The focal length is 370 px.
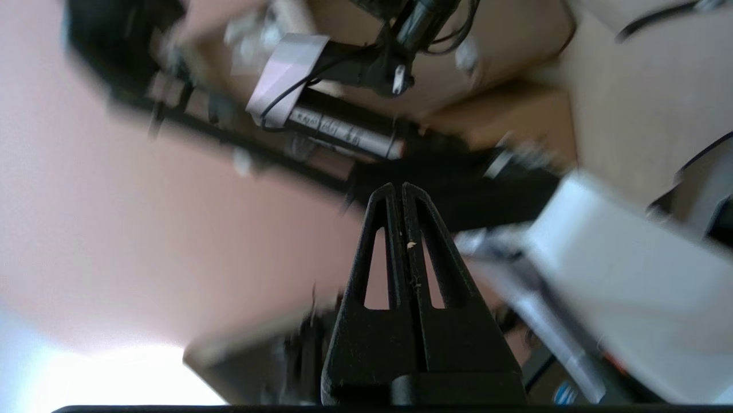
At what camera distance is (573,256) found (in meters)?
0.265

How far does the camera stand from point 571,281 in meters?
0.271

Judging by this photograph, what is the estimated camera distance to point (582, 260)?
26.4 centimetres

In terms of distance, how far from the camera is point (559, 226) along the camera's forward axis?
10.43 inches

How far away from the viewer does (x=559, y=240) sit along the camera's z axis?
10.47 inches

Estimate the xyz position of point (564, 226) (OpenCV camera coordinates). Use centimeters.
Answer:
(14.0, 1.2, 26.3)

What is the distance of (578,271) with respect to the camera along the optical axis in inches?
10.55

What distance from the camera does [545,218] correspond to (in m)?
0.271

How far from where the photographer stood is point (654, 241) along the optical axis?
0.250 metres

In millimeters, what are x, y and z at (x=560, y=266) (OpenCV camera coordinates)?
(141, 42, 269)

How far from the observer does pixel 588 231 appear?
0.257 metres
